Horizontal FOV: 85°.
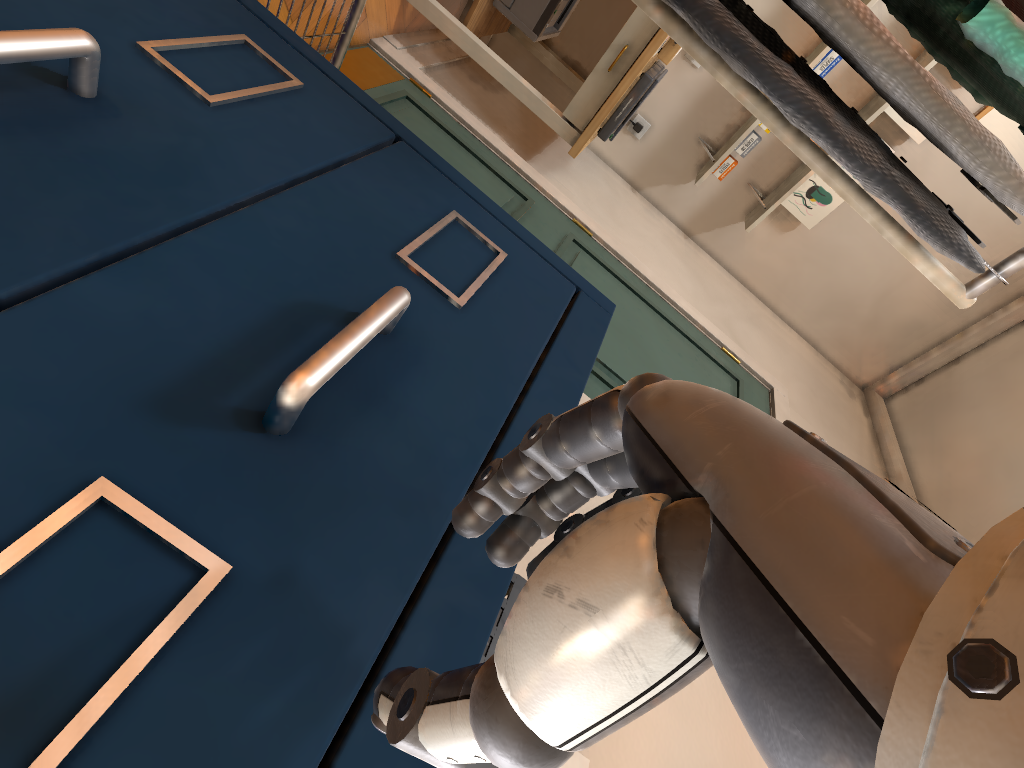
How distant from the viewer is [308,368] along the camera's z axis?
0.735 ft

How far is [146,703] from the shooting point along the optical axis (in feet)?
0.532

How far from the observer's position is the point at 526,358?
0.368 meters

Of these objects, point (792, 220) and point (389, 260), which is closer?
point (389, 260)

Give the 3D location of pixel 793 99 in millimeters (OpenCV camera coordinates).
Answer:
(275, -278, 548)

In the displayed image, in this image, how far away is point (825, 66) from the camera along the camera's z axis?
2237 millimetres

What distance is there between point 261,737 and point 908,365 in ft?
11.248

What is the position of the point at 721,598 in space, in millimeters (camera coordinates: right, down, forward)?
(24, 24, 64)

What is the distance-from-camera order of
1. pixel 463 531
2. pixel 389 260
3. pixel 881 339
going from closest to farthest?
pixel 463 531 < pixel 389 260 < pixel 881 339

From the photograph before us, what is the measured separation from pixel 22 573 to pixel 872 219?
98.6 centimetres

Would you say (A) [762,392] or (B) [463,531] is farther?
(A) [762,392]

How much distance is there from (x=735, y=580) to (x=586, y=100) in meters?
2.276

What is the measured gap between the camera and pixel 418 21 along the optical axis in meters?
2.321

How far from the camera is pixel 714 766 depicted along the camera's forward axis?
109.4cm

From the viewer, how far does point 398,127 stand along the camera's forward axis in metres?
0.457

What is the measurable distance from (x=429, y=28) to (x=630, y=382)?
111.59 inches

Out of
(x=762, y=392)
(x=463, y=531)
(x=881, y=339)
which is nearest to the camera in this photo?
(x=463, y=531)

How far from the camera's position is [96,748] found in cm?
15.1

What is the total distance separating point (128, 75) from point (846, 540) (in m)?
0.400

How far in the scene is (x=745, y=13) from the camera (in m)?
0.659

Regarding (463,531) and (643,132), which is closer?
(463,531)

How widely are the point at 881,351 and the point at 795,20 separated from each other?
1638 millimetres

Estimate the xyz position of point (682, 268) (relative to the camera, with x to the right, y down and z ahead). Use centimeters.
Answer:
(78.6, -53.2, 258.4)
